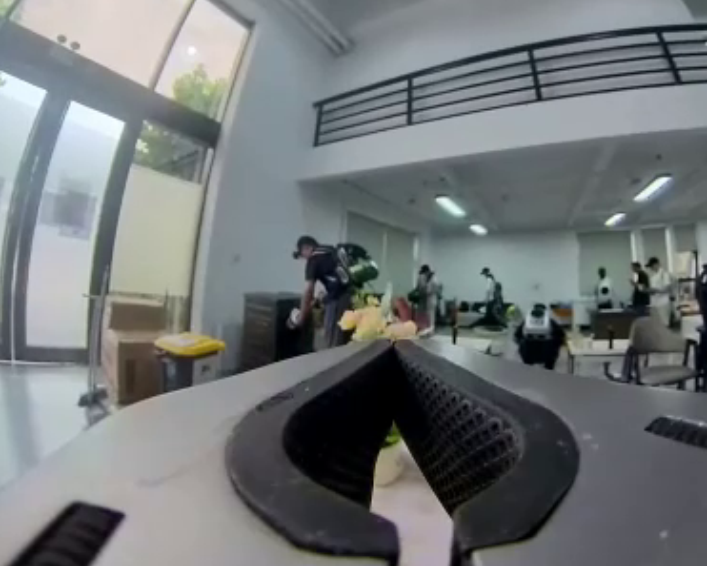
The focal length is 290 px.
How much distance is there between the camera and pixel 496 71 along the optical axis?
230.8cm

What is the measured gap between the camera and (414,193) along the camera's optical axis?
4.63 metres

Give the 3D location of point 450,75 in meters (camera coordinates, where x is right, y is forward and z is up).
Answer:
(1.117, 2.612, 2.363)

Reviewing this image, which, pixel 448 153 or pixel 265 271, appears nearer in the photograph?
pixel 448 153

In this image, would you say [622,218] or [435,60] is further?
[622,218]

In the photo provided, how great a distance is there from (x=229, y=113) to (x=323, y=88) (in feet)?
5.47

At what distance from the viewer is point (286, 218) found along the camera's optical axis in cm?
364.3

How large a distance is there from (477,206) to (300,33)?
162.60 inches

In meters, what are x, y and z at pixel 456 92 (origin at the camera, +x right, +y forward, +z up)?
(1.150, 2.598, 2.094)

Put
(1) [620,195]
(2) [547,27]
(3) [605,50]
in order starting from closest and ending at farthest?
(3) [605,50], (2) [547,27], (1) [620,195]

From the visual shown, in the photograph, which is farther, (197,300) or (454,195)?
(454,195)

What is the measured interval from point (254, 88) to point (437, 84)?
226.9 centimetres

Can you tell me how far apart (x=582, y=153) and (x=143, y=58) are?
16.476ft

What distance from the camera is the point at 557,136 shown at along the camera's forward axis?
1936mm

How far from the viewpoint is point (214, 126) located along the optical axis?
2.82 meters

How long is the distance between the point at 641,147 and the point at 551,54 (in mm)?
1544

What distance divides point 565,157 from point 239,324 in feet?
14.10

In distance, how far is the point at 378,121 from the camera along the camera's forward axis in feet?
10.39

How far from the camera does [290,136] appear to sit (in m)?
3.47

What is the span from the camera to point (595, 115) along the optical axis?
5.638 ft

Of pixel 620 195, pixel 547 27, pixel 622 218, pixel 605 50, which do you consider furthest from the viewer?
pixel 622 218

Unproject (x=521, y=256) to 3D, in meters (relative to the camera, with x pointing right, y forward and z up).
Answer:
(3.607, 5.650, 0.431)

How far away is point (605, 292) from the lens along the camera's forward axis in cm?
492.8
